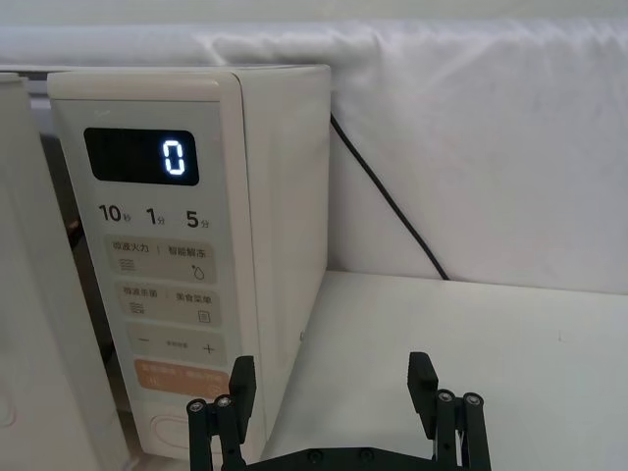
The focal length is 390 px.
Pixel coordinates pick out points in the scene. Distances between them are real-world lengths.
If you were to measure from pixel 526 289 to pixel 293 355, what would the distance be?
1.050 ft

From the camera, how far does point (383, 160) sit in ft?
1.47

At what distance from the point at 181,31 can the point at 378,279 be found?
37.5 centimetres

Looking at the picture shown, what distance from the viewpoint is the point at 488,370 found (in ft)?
1.17

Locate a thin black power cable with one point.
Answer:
(389,199)

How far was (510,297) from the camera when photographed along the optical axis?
1.532ft

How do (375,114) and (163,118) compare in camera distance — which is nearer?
(163,118)

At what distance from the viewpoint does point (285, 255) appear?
270 millimetres

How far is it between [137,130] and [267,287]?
112 mm

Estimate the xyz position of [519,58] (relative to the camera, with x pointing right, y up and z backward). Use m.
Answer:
(0.199, 0.181, -0.377)

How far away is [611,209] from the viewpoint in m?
0.42

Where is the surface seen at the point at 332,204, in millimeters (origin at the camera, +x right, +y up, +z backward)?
(19, 47, -486)

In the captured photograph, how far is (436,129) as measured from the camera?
42.0 cm

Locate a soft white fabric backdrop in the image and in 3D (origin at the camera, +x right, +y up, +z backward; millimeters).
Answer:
[471,129], at (166, 121, -413)

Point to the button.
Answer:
[174, 428]

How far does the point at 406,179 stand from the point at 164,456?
359mm

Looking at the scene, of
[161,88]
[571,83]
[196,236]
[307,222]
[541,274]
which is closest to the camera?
[161,88]

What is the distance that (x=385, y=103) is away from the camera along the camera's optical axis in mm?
418

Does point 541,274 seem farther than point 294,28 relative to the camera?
Yes

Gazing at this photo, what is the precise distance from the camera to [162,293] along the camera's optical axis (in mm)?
199
